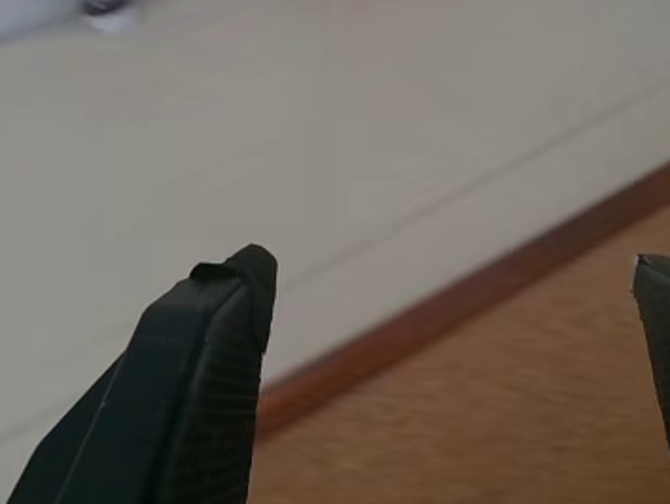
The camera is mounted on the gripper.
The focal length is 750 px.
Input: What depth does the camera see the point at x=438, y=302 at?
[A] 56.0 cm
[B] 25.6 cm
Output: B
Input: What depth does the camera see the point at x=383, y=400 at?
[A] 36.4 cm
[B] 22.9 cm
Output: B
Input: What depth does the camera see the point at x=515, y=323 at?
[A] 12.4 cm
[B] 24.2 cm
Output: B
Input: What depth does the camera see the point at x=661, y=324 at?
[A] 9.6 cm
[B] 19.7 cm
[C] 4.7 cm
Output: A
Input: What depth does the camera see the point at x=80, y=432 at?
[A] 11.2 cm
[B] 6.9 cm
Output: B
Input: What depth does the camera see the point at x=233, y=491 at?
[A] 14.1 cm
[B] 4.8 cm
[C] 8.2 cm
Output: C
